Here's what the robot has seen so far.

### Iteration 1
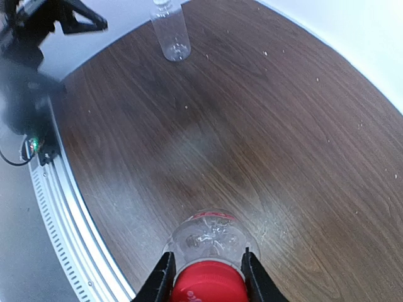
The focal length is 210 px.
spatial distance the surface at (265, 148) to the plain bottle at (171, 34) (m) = 0.304
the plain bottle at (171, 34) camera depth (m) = 0.409
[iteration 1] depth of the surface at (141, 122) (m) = 0.432
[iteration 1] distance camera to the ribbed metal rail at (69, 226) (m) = 0.362

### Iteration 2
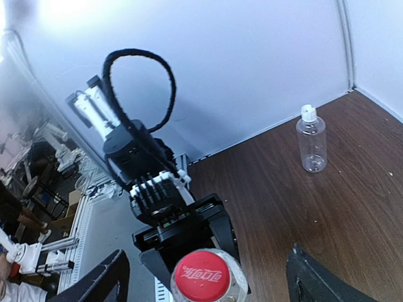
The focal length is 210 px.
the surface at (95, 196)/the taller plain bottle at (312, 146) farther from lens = surface at (95, 196)
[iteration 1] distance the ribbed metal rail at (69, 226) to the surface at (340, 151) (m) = 0.566
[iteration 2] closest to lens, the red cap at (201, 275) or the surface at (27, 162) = red cap at (201, 275)
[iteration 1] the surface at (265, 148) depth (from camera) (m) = 0.380
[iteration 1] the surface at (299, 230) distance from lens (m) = 0.319
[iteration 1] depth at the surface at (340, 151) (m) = 0.360
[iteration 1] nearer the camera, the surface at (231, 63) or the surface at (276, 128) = surface at (276, 128)
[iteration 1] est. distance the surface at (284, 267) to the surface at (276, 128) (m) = 0.253
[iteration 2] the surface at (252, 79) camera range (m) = 0.649
